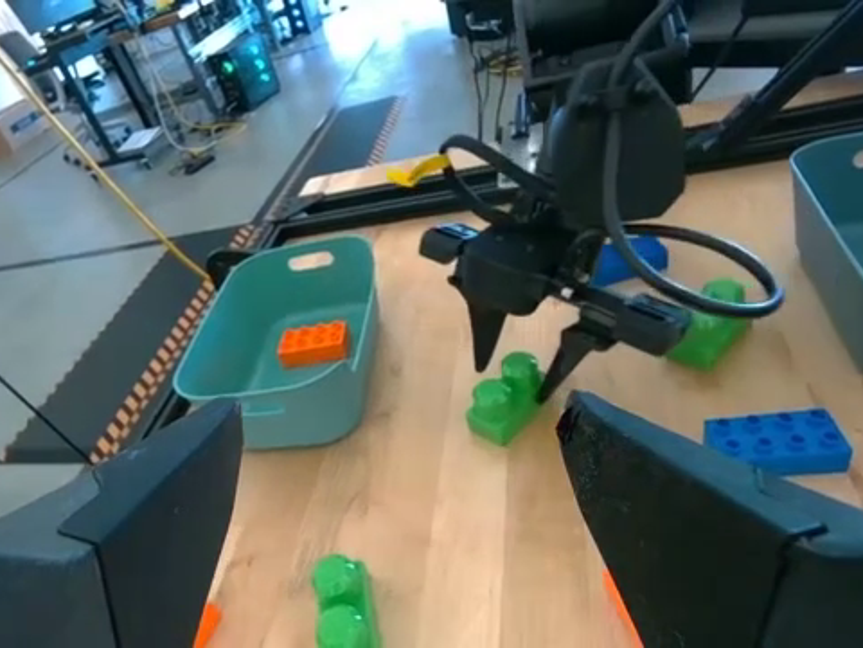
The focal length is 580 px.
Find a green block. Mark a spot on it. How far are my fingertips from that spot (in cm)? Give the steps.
Where the fingertips would meet: pixel (402, 431), depth ≈ 11.0 cm
Green block: pixel (340, 582), depth ≈ 32.9 cm
Ahead = object depth − fingertip depth = 32.9 − 11.0 = 21.9 cm
Right of the fingertips ≈ -1.4 cm
Down from the fingertips ≈ 12.4 cm
Total distance = √(ahead² + right² + down²) = √(21.9² + (-1.4)² + 12.4²) = 25.2 cm
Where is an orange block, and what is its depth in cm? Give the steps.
Pixel: (313, 344)
Edges: (277, 351), (347, 338)
Span in the image = √((347 − 277)² + (351 − 338)²) = 71 px
Actual span ≈ 7.0 cm
Distance from the camera = focal length × actual span ÷ span in the image = 580 × 7.0 ÷ 71 = 57.2 cm
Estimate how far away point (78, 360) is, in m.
2.490
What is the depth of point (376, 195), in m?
0.763
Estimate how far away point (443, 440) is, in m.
0.434
